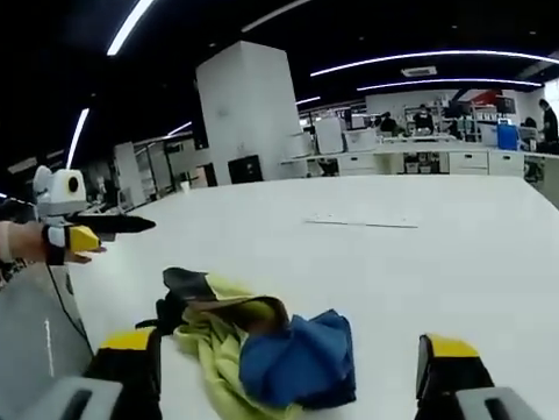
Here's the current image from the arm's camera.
the surface at (286, 180) ↔ the surface at (285, 230) distance: 2.6 ft
Euclidean distance the surface at (258, 100) to the surface at (79, 163): 15.7 ft
depth to the surface at (79, 163): 14.2 ft
the surface at (439, 236) vs the surface at (286, 180) nearer camera: The surface at (439, 236)
the surface at (421, 86) camera depth: 16.6 ft
the surface at (285, 230) camera range: 2.0 ft
